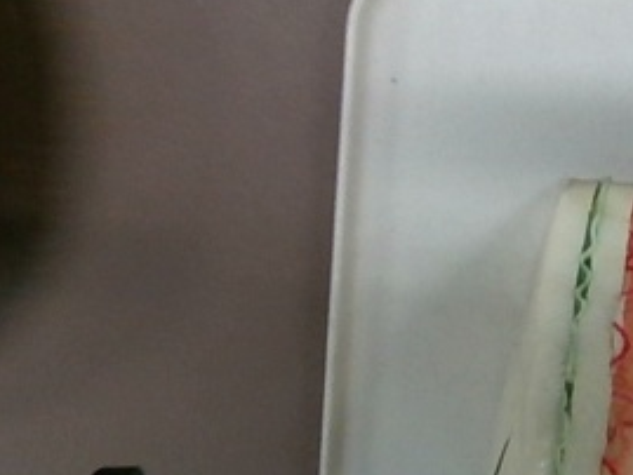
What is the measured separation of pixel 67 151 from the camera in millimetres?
378

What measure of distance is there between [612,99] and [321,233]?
123 mm

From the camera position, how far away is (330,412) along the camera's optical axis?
1.230 ft

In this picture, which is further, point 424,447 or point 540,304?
point 424,447

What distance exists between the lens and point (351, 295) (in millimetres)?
360

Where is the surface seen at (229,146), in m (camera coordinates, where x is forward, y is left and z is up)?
(0.359, 0.032, 0.035)

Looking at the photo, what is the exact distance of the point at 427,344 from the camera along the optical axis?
0.360 m

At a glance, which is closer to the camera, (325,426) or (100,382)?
(325,426)

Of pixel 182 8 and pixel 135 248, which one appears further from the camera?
pixel 135 248

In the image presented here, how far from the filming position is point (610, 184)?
0.320 metres

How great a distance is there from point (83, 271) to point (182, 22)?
4.41 inches

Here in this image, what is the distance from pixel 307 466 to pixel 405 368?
2.57 inches

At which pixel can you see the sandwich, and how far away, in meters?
[598, 389], 0.285 meters

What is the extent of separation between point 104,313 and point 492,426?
0.165 metres

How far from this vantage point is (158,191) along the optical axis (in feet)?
1.225

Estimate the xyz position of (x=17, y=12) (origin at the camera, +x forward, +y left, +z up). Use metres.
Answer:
(0.365, 0.110, 0.085)

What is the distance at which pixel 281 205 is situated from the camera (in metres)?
0.361

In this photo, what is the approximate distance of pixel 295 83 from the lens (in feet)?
1.129
